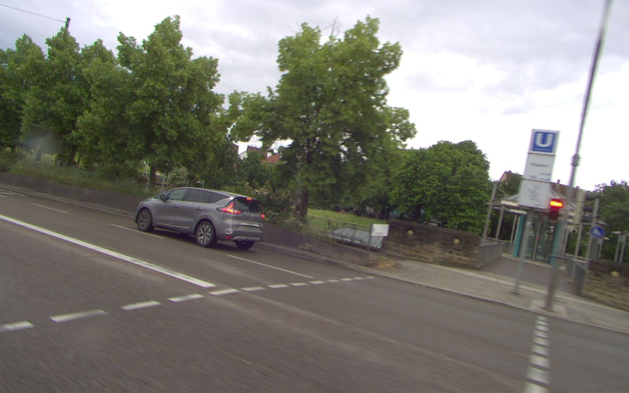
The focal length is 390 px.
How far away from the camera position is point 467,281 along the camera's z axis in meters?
12.5

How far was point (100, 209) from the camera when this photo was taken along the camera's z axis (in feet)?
63.2

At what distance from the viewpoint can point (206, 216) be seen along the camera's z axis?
11.0m

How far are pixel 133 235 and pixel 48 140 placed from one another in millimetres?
19037

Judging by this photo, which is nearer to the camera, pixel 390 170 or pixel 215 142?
pixel 390 170

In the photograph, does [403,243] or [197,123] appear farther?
[197,123]

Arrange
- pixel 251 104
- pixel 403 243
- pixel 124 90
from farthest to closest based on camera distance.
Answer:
pixel 124 90 → pixel 403 243 → pixel 251 104

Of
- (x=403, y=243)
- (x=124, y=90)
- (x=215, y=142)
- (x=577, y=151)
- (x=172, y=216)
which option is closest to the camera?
(x=577, y=151)

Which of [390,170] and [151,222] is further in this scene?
[390,170]

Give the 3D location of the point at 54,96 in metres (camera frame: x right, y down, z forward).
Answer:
(-15.73, -5.81, 23.44)

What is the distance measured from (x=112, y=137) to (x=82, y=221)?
882 cm

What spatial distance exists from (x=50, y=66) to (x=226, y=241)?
21404 mm

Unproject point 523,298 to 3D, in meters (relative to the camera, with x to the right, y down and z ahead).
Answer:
(6.03, 2.82, 11.02)

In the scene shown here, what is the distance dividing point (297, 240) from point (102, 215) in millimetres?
9958

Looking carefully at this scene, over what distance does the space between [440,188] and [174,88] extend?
2293 inches

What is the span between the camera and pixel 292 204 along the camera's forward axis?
1643cm

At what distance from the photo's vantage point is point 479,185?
224 feet

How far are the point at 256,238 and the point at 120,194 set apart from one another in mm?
12383

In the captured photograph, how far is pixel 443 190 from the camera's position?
73419 mm

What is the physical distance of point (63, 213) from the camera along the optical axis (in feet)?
49.8

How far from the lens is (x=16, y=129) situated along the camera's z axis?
30.6m

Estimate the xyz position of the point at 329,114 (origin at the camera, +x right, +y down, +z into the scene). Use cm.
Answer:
(51, -261, 1269)

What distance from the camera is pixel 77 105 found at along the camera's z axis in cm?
2433
